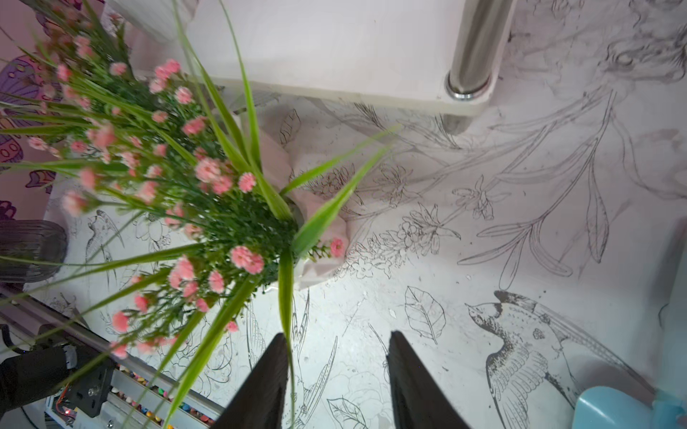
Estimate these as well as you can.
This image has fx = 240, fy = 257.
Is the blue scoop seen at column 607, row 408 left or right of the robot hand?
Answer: right
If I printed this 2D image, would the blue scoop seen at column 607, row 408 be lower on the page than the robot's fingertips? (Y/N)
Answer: Y
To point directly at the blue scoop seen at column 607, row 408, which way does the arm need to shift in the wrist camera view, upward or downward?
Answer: down
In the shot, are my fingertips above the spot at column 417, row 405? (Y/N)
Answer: Y
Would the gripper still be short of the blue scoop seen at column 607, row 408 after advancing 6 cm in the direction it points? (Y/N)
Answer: N
